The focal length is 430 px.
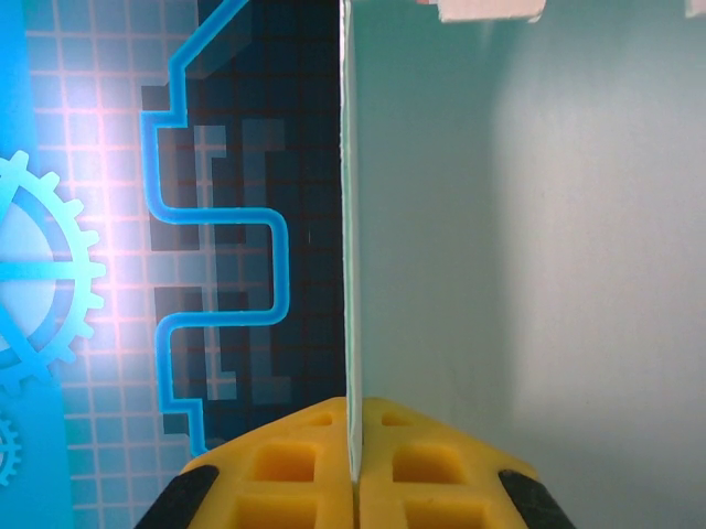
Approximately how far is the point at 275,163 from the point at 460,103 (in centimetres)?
37.7

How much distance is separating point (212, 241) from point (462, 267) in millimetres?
408

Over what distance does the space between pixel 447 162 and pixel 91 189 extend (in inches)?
18.42

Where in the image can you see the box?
[530,276]

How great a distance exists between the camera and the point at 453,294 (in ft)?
0.37

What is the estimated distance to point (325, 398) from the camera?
0.51 m

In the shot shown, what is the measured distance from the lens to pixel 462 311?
113 millimetres

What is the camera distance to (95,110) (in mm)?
451

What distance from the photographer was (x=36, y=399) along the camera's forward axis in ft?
1.59

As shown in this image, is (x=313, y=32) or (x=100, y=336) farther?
(x=100, y=336)

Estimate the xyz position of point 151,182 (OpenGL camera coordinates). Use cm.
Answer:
(-21.9, 8.9, -46.4)

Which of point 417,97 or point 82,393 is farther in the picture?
point 82,393

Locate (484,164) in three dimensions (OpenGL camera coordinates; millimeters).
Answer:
(36, 27, -116)

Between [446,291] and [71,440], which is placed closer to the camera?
[446,291]

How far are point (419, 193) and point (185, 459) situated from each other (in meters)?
0.52

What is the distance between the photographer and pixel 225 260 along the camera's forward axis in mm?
480

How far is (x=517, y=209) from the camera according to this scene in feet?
0.38

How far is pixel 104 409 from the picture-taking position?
1.624 feet
